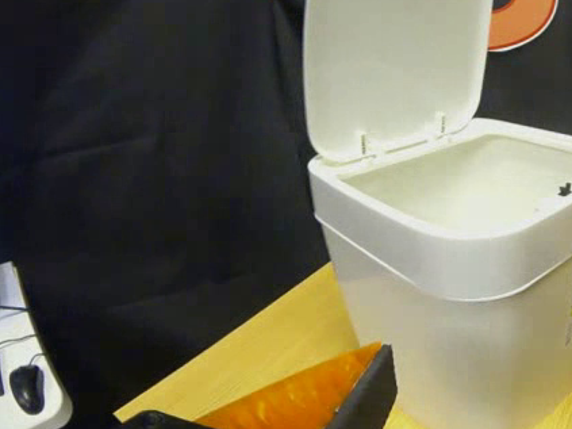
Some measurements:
[request] Compute the depth of point (386, 211) in camera coordinates. In m, please. Answer in a sentence.
[reply] The depth of point (386, 211) is 0.234 m.
[request] closer to camera: point (235, 76) or point (361, 393)? Answer in a sentence.
[reply] Depth-wise, of point (235, 76) and point (361, 393), the nearer is point (361, 393).
[request] Distance of point (188, 328) from the lens, in m? Answer in a sentence.
[reply] From the lens, point (188, 328) is about 0.932 m away.
[request] Could you check which is nearer to the camera, point (139, 203) or point (491, 268)? Answer in a sentence.
[reply] Comparing how far point (139, 203) and point (491, 268) are from the camera, the nearer is point (491, 268).
